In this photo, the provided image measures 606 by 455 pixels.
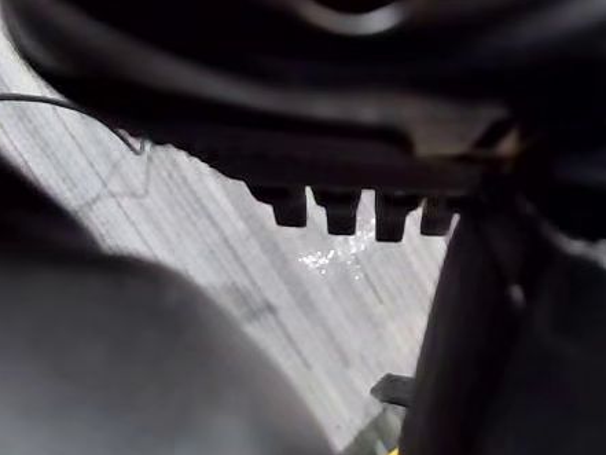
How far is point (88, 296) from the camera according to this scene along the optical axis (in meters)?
0.075

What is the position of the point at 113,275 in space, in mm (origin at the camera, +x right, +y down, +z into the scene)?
(-35, 9, 83)

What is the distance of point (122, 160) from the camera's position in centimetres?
69.3

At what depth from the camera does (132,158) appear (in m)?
0.698

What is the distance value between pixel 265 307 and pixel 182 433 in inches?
26.66

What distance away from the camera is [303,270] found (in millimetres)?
775

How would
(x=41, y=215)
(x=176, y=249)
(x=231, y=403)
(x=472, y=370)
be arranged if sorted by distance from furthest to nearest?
(x=176, y=249), (x=41, y=215), (x=231, y=403), (x=472, y=370)

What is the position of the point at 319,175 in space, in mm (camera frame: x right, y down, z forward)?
(3, -7, 62)

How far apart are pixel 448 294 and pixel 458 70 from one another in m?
0.029

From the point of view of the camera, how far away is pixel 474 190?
56 mm

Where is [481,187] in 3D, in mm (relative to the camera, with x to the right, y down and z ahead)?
(24, -6, 55)

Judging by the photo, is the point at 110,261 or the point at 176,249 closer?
the point at 110,261

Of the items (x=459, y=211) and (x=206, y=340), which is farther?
(x=206, y=340)

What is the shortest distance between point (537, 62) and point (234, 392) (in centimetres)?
7.0

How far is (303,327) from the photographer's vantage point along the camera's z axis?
74.9 centimetres

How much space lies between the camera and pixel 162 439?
0.060 m

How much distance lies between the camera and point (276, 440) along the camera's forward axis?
7.2 centimetres

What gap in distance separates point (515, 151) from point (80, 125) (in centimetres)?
72.7

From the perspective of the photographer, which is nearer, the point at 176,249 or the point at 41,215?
the point at 41,215

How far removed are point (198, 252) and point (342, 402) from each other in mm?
378

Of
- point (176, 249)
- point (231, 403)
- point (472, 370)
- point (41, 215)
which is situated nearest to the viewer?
point (472, 370)

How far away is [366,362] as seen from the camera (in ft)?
2.589

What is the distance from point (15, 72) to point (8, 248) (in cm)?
70.0
